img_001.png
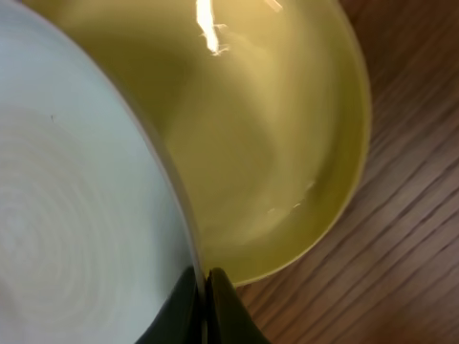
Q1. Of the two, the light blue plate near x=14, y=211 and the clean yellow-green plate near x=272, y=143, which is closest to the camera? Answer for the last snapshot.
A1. the light blue plate

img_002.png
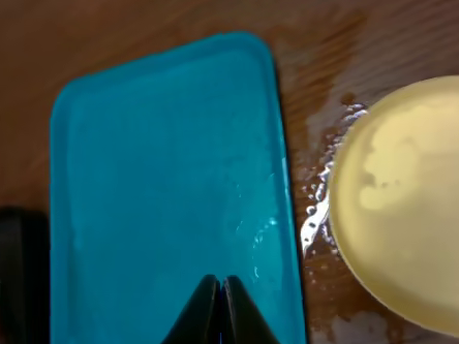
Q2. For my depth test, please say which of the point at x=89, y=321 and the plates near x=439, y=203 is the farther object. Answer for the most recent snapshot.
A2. the point at x=89, y=321

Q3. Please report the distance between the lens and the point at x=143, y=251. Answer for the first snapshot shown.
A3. about 107 millimetres

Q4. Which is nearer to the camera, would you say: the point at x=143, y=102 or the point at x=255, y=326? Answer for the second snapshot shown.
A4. the point at x=255, y=326

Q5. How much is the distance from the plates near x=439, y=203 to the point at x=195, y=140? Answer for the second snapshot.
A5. about 233 millimetres

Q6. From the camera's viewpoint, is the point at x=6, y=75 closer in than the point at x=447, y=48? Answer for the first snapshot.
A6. yes

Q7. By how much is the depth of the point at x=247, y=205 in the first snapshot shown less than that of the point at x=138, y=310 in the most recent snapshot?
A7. 185 millimetres

